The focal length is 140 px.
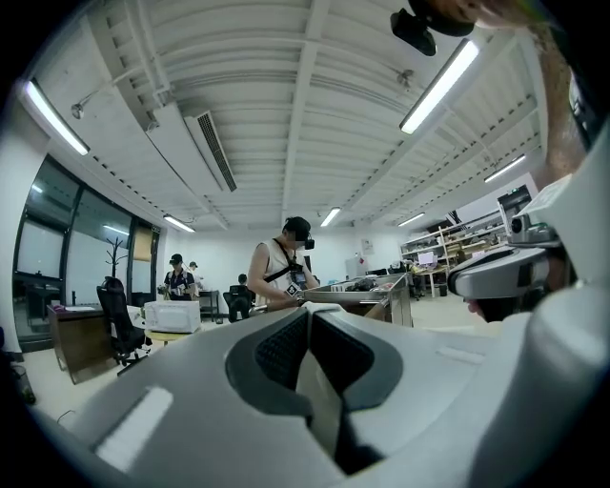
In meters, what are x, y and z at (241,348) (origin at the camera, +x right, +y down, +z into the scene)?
(-0.030, 0.050, 0.053)

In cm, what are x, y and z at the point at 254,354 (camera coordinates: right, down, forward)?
(-2.3, 5.1, 5.1)

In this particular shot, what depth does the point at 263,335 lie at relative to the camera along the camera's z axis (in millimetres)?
64

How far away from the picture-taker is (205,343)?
2.01 inches

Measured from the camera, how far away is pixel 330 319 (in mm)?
83

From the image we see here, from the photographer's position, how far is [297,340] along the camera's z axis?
0.286 ft

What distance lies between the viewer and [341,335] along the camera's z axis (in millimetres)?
71

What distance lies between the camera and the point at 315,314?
9.2 centimetres

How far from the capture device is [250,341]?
0.190 ft

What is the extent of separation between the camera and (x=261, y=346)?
0.190 feet

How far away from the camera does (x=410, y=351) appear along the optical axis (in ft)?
0.150
